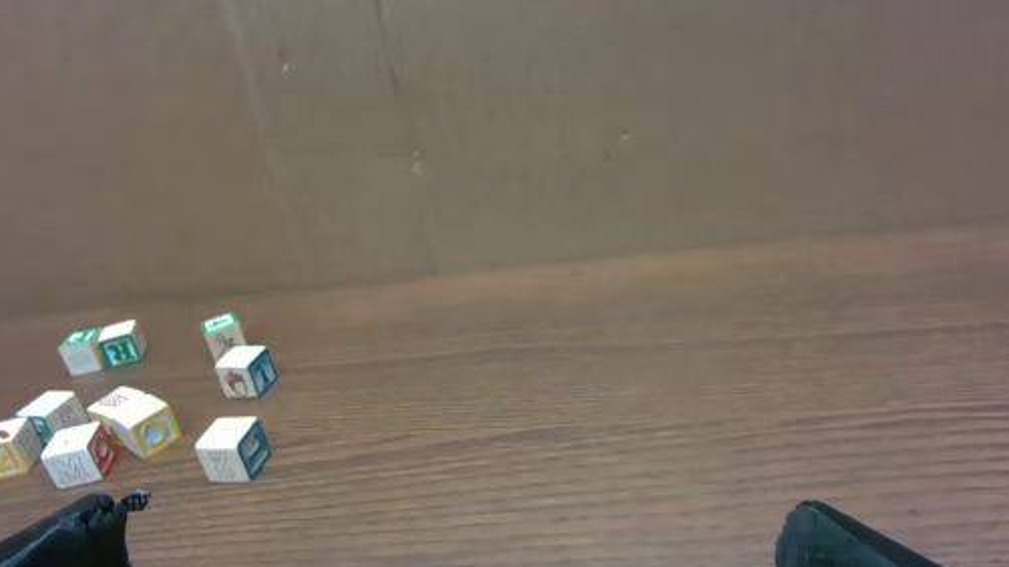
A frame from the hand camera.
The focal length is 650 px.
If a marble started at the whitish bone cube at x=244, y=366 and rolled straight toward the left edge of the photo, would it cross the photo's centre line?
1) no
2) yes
1

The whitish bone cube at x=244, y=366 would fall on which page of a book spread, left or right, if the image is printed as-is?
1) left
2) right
1

